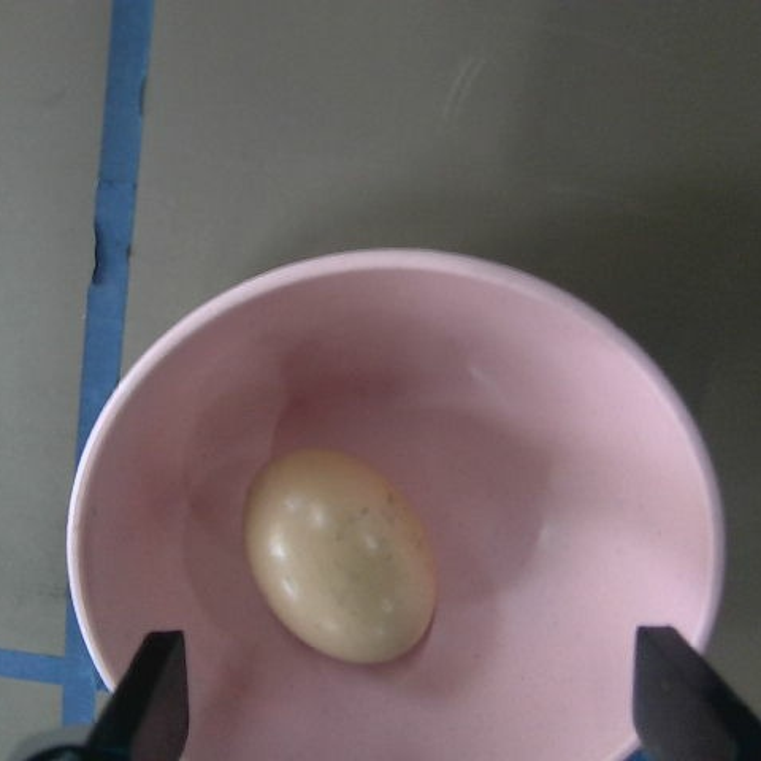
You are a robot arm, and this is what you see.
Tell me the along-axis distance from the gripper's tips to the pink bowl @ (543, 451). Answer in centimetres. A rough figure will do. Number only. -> 3
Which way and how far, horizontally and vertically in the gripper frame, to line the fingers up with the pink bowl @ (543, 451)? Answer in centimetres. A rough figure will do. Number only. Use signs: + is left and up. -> -4, 4
